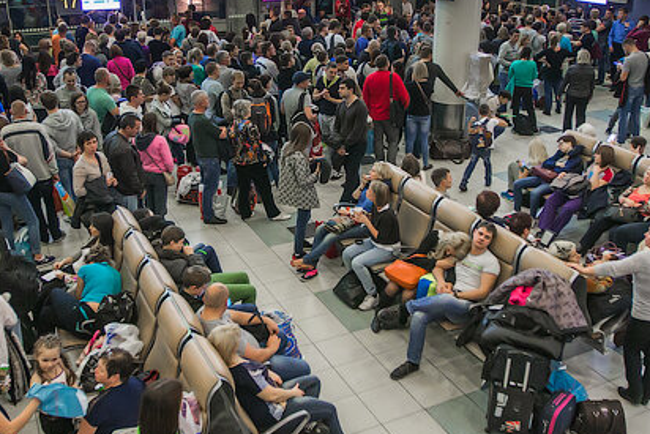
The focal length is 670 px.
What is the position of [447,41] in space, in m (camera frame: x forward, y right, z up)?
(10.52, 1.95, 2.83)

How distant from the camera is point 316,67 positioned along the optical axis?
10088 mm

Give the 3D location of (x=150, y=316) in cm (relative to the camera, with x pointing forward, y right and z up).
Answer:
(496, -129, -72)

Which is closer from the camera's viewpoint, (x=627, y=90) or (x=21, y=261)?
(x=21, y=261)

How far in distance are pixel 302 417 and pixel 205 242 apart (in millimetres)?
3962

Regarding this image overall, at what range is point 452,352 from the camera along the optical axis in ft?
19.4

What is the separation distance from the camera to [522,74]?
1120 cm

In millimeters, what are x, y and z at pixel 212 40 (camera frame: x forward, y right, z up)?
(11658, -2020, 3174)

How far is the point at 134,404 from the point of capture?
394 cm

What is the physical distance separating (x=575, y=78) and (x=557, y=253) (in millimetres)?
5695

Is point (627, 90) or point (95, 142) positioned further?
point (627, 90)

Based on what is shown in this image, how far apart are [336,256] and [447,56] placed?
186 inches

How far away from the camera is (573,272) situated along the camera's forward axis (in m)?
5.26

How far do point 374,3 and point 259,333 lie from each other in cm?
1376

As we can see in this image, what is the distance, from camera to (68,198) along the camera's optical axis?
8.05 metres

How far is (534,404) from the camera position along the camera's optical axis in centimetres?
485

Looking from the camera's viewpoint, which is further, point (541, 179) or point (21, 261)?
point (541, 179)

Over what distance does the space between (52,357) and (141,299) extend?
1481 millimetres

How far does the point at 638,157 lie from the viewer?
7859 mm

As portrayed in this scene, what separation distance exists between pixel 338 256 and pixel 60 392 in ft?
13.3

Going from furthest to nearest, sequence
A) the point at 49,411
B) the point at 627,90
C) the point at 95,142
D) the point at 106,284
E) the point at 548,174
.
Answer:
the point at 627,90, the point at 548,174, the point at 95,142, the point at 106,284, the point at 49,411

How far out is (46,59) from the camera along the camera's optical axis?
1040 centimetres

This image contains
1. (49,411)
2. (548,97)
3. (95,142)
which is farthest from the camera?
(548,97)
